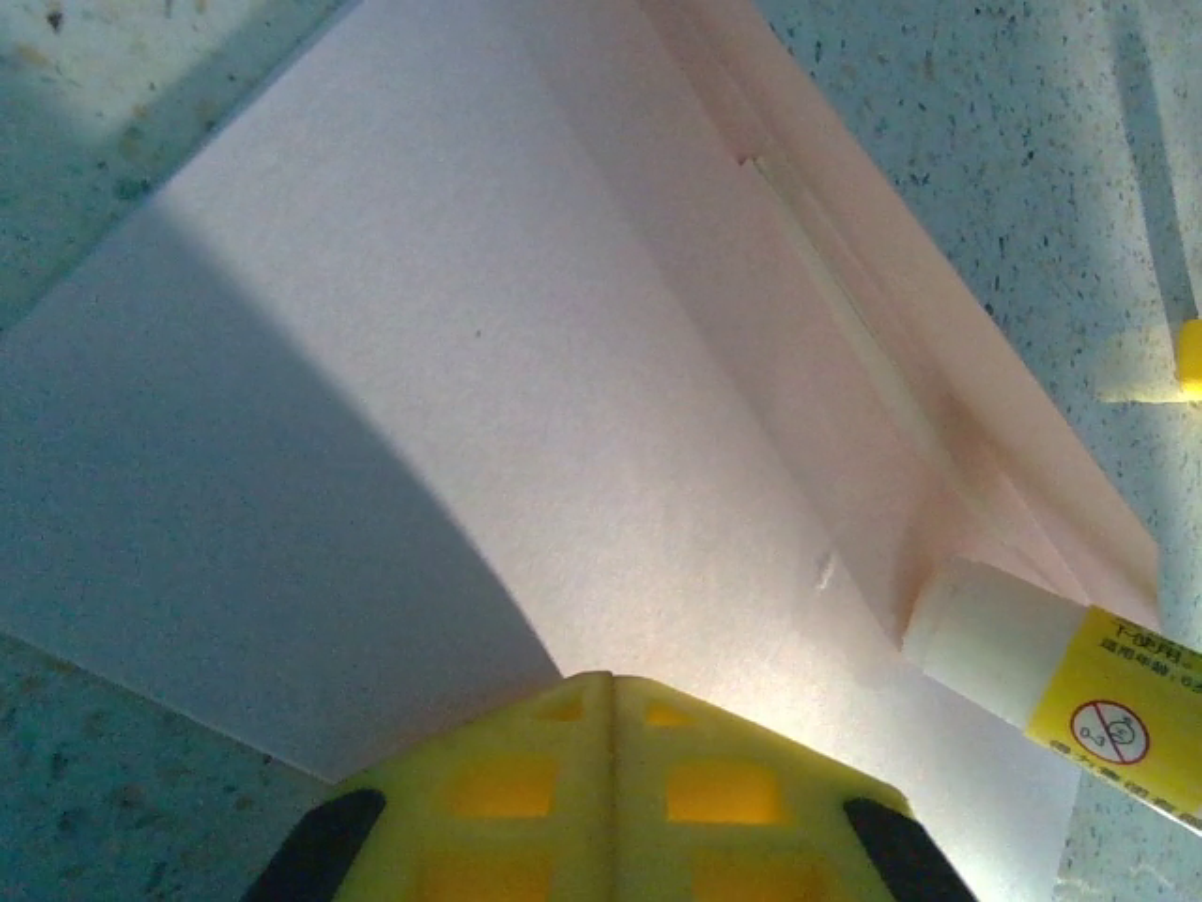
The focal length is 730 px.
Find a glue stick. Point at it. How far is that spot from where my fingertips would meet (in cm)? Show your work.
Where the fingertips would meet: at (610, 718), depth ≈ 9.3 cm
Glue stick: at (1052, 666), depth ≈ 11.6 cm
Forward = object depth - fingertip depth = 11.6 - 9.3 = 2.3 cm
Right of the fingertips ≈ 7.1 cm
Down from the fingertips ≈ 0.0 cm
Straight-line distance = √(forward² + right² + down²) = √(2.3² + 7.1² + 0.0²) = 7.5 cm
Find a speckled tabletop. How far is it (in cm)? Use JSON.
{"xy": [1033, 151], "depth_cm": 17.1}
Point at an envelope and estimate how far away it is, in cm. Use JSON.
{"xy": [564, 378], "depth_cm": 9.5}
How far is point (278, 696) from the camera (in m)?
0.075
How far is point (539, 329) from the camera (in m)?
0.092
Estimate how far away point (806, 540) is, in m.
0.121
